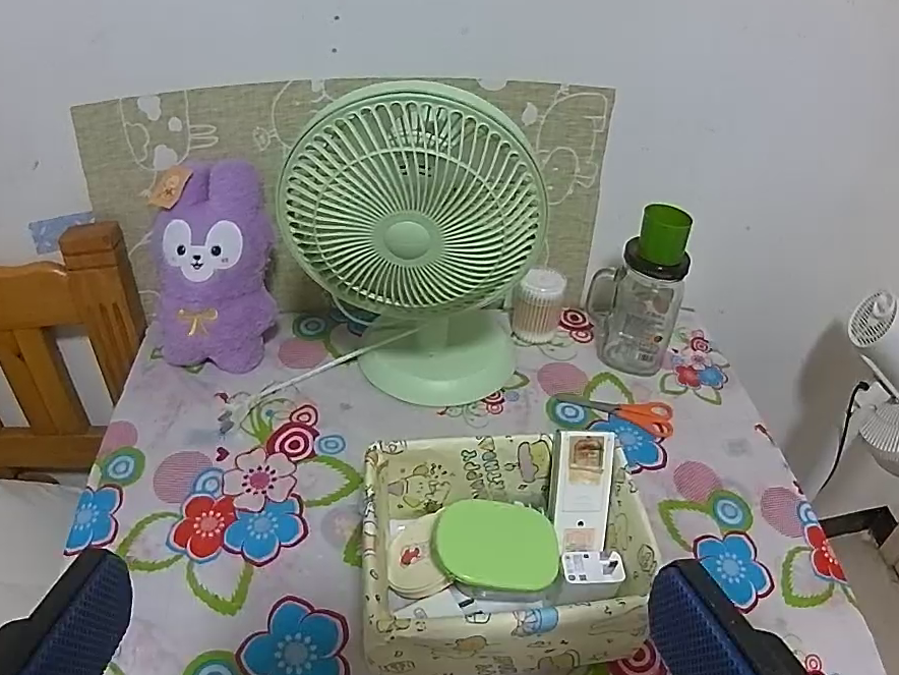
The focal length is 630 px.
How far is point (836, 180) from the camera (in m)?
0.66
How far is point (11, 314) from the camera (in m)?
0.70
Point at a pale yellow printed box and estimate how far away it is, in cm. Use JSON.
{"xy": [415, 479], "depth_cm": 48.0}
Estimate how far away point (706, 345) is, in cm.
70.8
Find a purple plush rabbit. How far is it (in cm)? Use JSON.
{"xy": [212, 244], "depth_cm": 61.6}
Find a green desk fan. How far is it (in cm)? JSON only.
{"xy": [409, 193], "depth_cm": 44.2}
